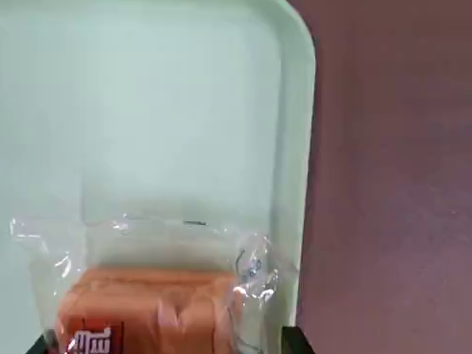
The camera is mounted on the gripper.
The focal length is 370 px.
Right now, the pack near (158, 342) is 2.5 cm from the gripper tips.
